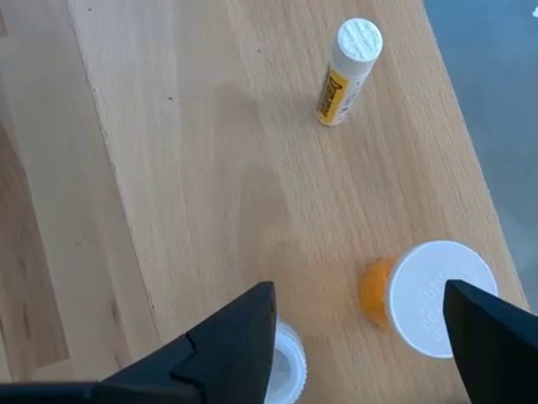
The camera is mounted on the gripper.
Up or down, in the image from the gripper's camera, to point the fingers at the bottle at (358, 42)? Up
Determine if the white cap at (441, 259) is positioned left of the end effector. No
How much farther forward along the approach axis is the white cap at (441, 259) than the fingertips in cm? 5.0 cm
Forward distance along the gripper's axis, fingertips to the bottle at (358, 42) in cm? 7.8 cm
